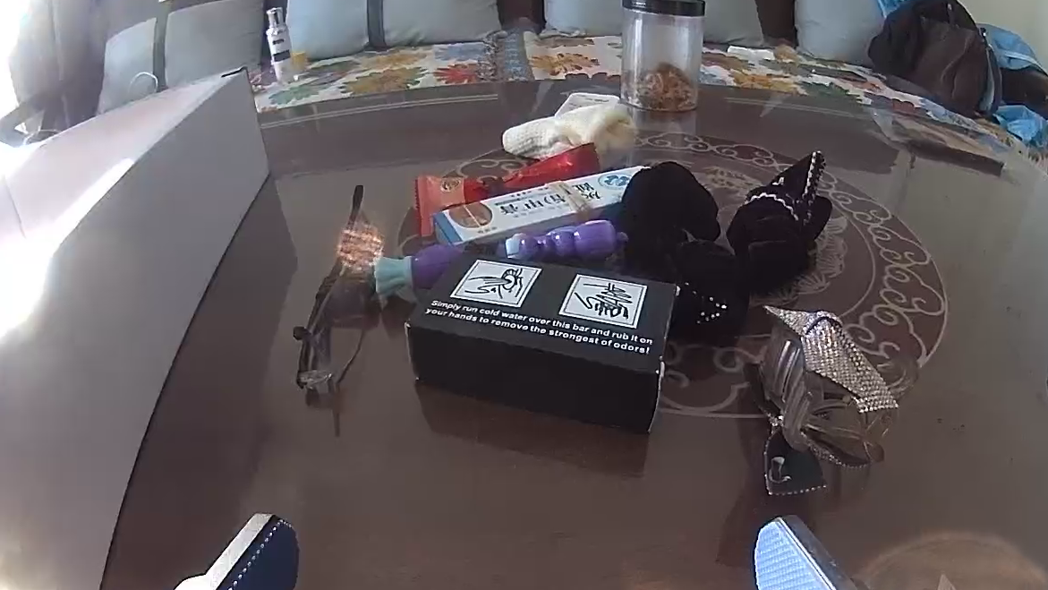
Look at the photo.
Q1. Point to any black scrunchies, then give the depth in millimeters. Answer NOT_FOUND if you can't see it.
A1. x=669, y=208, 272mm

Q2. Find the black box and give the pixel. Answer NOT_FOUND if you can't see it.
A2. x=535, y=342

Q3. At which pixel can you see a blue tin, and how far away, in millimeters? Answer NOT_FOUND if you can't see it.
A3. NOT_FOUND

